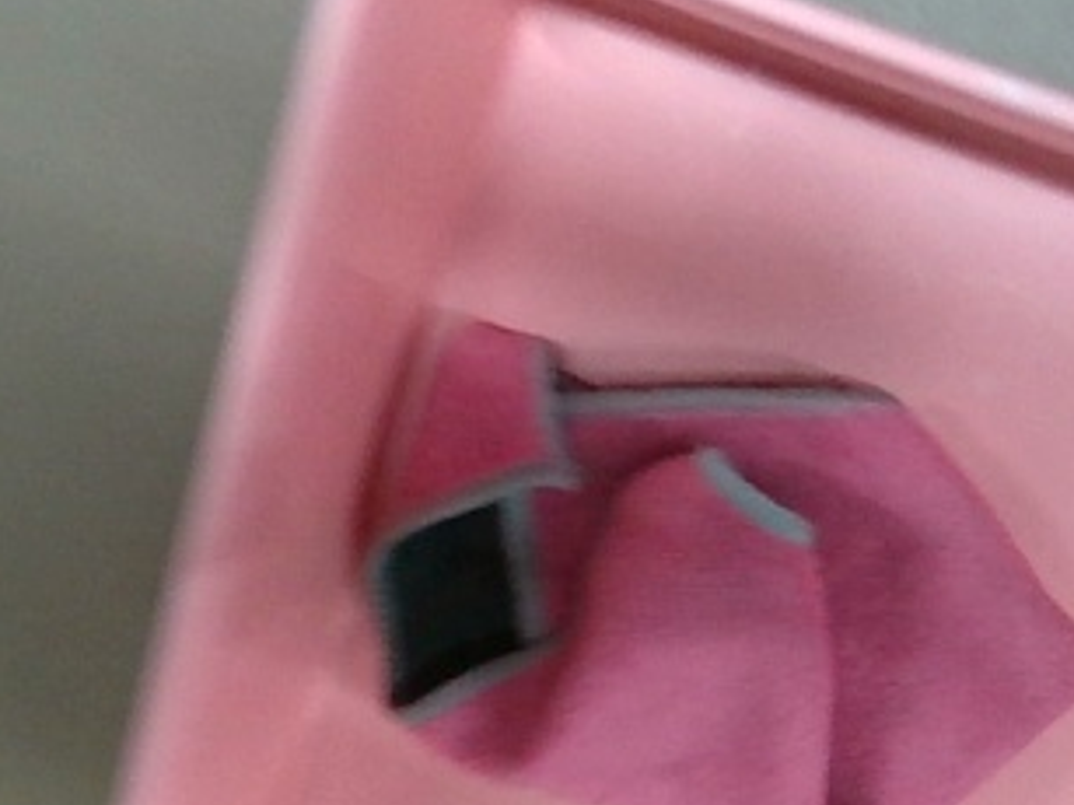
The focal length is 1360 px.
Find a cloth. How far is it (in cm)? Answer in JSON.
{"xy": [739, 621], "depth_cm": 27.8}
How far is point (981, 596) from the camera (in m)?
0.297
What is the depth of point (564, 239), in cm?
30.7
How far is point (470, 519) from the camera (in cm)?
30.2
